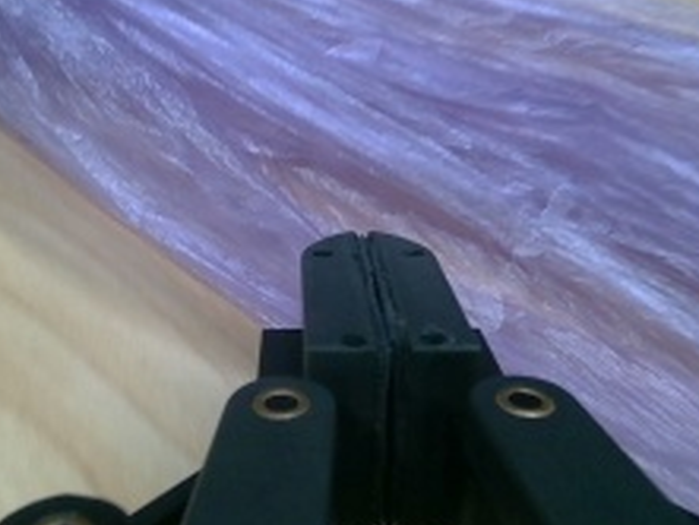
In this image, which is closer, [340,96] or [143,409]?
[143,409]

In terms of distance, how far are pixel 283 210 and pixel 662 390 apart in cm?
7.1

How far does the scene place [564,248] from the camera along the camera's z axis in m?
0.129

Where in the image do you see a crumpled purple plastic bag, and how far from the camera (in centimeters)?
(517,96), 15.8 centimeters

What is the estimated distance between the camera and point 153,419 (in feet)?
0.378

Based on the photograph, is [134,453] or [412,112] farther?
[412,112]

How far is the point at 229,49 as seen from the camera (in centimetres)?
15.2

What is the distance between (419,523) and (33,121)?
107 millimetres

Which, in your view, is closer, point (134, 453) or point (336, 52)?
point (134, 453)

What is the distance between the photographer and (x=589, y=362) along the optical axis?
117 mm

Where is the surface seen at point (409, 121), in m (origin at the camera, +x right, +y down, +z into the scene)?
(0.012, -0.030, 0.147)

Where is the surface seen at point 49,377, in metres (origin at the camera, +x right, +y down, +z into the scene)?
(-0.052, 0.020, 0.116)

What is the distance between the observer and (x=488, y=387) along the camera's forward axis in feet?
0.242

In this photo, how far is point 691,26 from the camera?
0.181 meters

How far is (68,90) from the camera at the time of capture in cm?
13.8

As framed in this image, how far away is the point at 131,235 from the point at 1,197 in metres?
0.033

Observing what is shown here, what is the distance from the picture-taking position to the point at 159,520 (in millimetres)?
62

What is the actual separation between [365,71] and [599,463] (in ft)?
0.370
